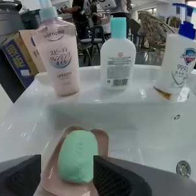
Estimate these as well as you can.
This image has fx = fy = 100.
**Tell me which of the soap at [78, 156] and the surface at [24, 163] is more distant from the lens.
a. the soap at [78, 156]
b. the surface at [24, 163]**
a.

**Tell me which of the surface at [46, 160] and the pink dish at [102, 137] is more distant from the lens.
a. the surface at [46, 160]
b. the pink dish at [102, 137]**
b.

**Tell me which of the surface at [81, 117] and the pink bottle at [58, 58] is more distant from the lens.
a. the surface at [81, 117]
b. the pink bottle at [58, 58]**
a.

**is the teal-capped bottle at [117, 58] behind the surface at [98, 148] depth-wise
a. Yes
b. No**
a.

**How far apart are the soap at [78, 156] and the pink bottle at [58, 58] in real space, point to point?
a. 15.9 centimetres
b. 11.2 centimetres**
a.

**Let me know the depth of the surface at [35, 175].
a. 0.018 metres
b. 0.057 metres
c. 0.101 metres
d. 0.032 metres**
b.

